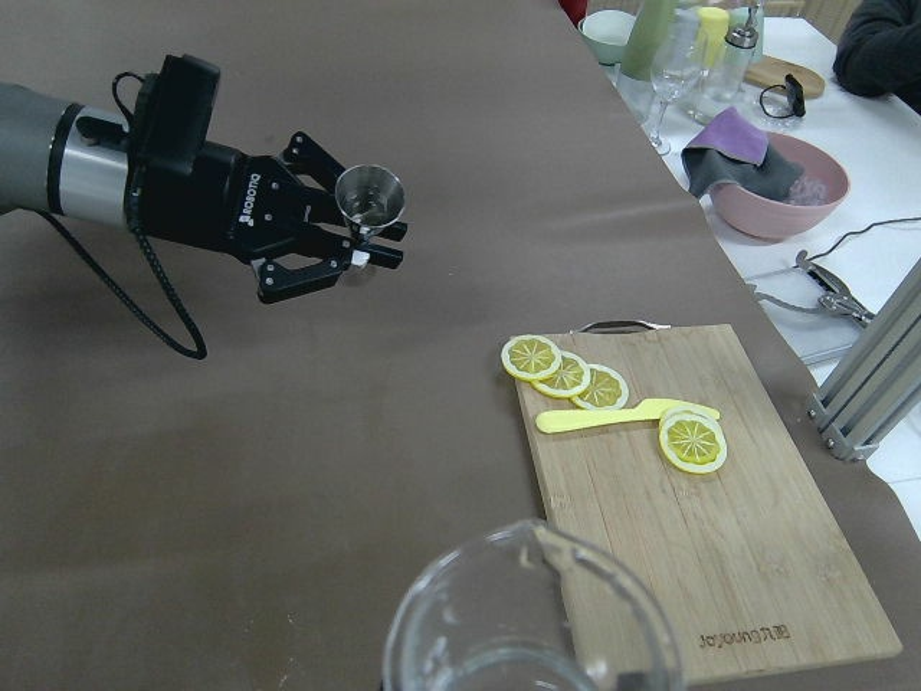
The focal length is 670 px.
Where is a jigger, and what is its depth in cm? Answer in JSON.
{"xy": [369, 190], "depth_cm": 52.2}
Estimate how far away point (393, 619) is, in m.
0.489
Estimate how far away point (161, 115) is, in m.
0.436
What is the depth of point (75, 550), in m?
0.508
